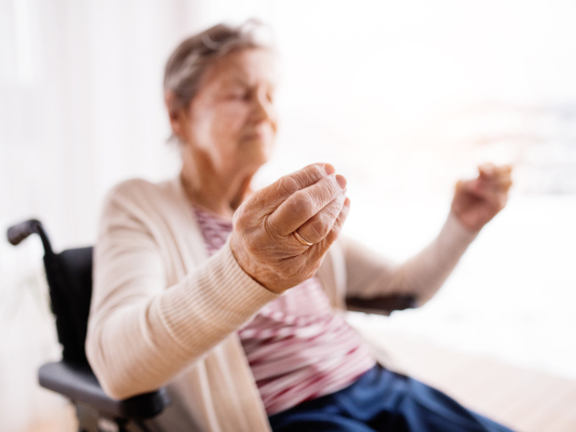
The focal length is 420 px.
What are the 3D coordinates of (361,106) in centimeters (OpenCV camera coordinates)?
(35, -52, 202)

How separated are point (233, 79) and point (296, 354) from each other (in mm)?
555

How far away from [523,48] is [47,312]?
2123mm

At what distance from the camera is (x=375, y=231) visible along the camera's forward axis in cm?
221

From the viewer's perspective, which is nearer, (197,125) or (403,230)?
(197,125)

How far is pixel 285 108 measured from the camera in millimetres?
2098

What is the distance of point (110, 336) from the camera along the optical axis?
588mm

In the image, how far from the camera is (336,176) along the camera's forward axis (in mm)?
496

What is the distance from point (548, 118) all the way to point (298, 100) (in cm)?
106

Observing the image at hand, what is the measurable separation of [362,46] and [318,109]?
1.14ft

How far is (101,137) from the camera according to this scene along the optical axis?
76.7 inches

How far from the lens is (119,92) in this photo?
2.03 m

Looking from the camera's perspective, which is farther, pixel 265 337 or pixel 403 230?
pixel 403 230

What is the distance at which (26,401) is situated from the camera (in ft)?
5.42

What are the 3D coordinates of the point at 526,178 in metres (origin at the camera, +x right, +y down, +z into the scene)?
(0.97, -0.15, 1.75)

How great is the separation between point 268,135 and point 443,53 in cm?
123

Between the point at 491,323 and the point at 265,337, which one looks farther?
the point at 491,323

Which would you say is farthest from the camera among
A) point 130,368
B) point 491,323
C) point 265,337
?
point 491,323

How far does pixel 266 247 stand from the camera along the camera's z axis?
0.45m

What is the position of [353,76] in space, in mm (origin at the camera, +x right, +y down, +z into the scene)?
(307, -653, 1973)

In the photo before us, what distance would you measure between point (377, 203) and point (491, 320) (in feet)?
2.65

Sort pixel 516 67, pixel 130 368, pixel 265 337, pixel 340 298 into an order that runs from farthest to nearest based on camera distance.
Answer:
1. pixel 516 67
2. pixel 340 298
3. pixel 265 337
4. pixel 130 368

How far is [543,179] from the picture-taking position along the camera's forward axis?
1.72 meters
